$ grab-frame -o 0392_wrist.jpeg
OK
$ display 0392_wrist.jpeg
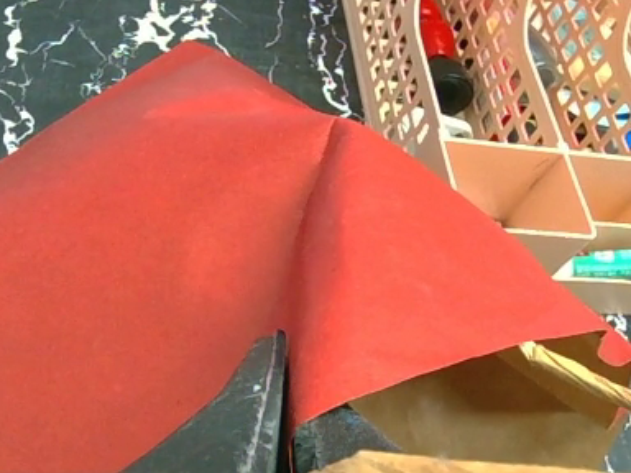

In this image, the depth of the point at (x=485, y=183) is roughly 44.1 centimeters.
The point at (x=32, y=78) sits 46.8 centimeters from the camera.
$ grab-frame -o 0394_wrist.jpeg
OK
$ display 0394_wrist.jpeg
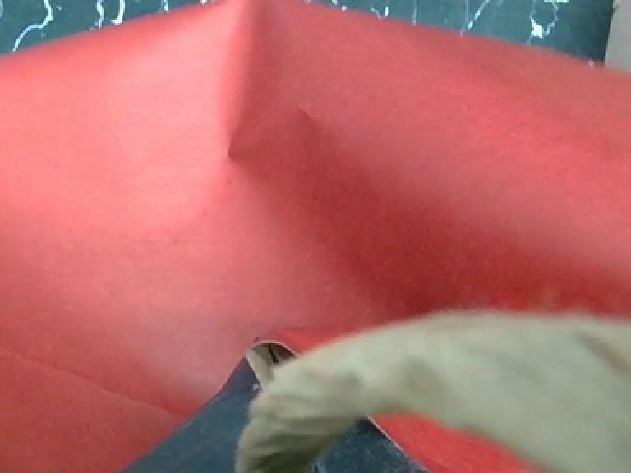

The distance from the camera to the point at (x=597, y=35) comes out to 32.9 centimeters.
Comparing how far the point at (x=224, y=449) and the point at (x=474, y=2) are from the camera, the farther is the point at (x=474, y=2).
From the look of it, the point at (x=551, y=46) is 32.8 centimeters from the camera.
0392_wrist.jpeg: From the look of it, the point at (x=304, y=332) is 13.2 centimeters from the camera.
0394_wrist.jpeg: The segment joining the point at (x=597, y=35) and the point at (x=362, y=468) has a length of 30.0 centimeters.
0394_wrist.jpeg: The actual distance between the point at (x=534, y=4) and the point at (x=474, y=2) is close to 2.8 centimeters.
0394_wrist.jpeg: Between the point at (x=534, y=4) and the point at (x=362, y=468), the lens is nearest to the point at (x=362, y=468).
